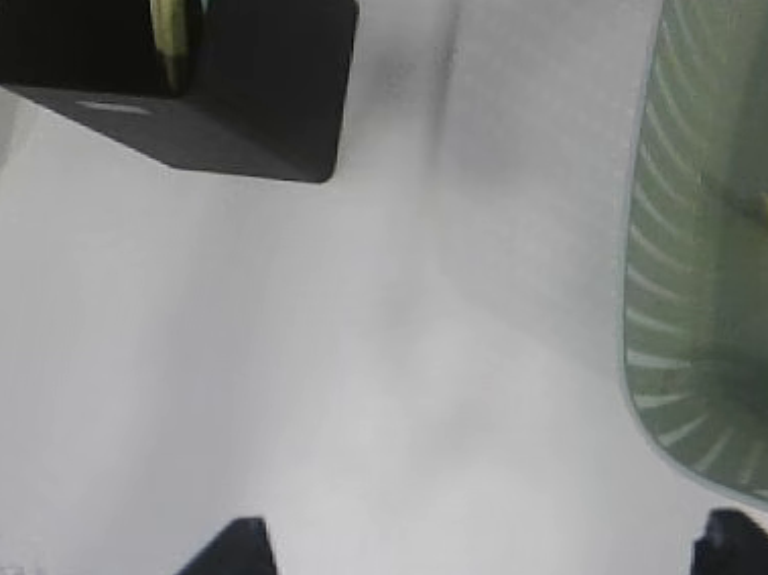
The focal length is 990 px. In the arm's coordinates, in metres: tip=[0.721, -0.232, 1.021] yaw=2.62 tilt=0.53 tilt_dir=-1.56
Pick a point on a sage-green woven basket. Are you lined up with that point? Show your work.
Sage-green woven basket: pixel (726, 454)
Where the gripper would land: (653, 423)
Error right in the picture: about 0.025 m
Error up in the picture: about -0.005 m
Picture right, in the arm's axes = (cos(yaw), sin(yaw)) = (cos(2.62), sin(2.62)) = (-0.867, 0.498)
Picture up, in the arm's axes = (-sin(yaw), cos(yaw)) = (-0.498, -0.867)
Move = error right * picture right + error up * picture up = 0.025 * (-0.867, 0.498) + (-0.005) * (-0.498, -0.867) = (-0.019, 0.017) m
Target = tip + move = (0.721, -0.232) + (-0.019, 0.017) = (0.702, -0.215) m
Distance to move = sqrt((-0.019)^2 + 0.017^2) = 0.025 m
Lined up (within 0.02 m)? 0.025 >= 0.02, so no
